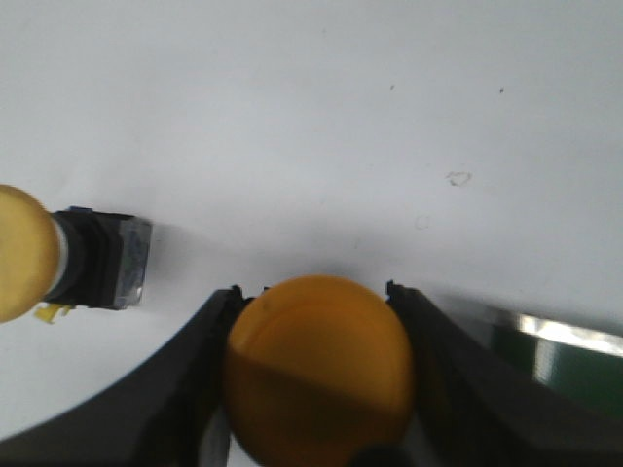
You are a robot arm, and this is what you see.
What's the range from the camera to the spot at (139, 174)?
Roughly 20.7 cm from the viewpoint.

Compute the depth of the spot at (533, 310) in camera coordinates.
18.7 cm, roughly.

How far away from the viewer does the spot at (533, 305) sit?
I'd say 18.8 cm.

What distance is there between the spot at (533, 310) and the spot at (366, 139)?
Around 9.5 cm.

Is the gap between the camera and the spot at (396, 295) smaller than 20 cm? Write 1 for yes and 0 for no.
1

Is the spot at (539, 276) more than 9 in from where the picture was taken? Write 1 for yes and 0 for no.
0

